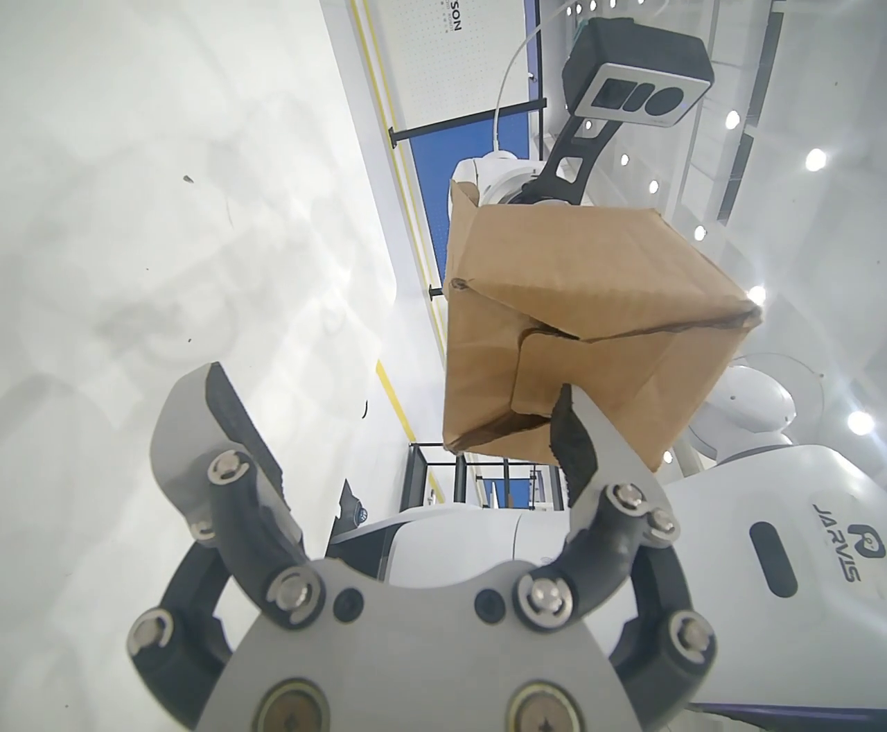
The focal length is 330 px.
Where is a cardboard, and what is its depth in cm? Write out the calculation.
Location: (596, 298)
Opposite edges: (448, 315), (733, 354)
Size in pixels = √((733 - 448)² + (354 - 315)²) = 288 px
Real size ≈ 9.2 cm
Depth = focal length · real size / size in pixels = 330 · 9.2 / 288 = 10.5 cm
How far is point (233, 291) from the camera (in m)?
0.24
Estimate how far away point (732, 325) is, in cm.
9.6
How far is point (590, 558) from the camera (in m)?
0.06
